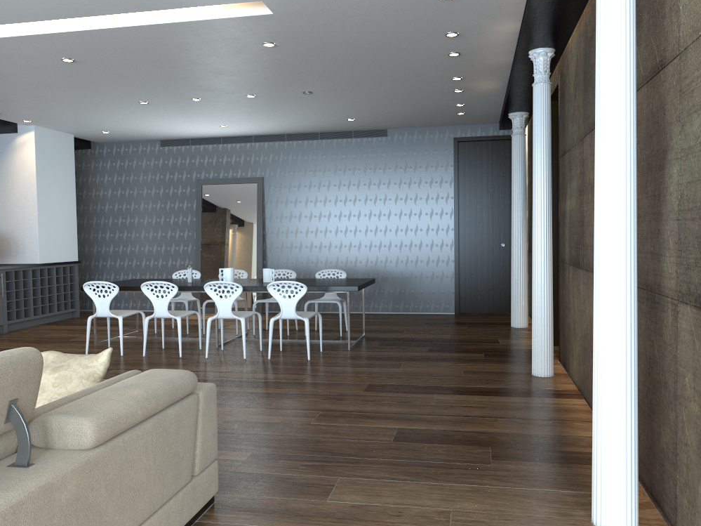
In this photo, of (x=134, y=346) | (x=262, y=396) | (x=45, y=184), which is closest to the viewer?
(x=262, y=396)

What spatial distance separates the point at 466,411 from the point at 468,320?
478 centimetres

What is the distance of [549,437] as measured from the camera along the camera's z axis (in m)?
3.93

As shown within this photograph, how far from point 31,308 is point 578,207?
7.90 meters

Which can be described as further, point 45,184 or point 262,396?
point 45,184

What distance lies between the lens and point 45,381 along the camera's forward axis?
9.42 ft

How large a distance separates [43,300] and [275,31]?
21.5 ft

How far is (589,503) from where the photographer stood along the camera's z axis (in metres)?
2.96

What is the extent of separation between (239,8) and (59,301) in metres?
6.91

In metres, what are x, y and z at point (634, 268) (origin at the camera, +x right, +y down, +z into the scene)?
(1.21, 0.02, 2.64)

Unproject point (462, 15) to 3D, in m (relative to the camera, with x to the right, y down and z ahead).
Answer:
(0.88, -1.94, 4.87)

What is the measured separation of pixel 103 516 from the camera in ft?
6.91

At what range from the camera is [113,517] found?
216 cm

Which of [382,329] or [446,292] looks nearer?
[382,329]

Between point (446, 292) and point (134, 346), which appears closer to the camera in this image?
point (134, 346)

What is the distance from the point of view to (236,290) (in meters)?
7.12

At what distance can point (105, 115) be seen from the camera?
862cm

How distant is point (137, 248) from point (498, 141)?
6.45 m

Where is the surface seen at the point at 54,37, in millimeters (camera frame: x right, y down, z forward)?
(-2499, -1901, 5259)

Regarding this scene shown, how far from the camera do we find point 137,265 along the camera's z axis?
36.2ft

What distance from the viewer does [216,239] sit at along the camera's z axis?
1061cm

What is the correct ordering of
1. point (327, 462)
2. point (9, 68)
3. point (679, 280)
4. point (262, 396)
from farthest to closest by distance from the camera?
point (9, 68) > point (262, 396) > point (327, 462) > point (679, 280)

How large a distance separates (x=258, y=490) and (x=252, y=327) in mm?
5761
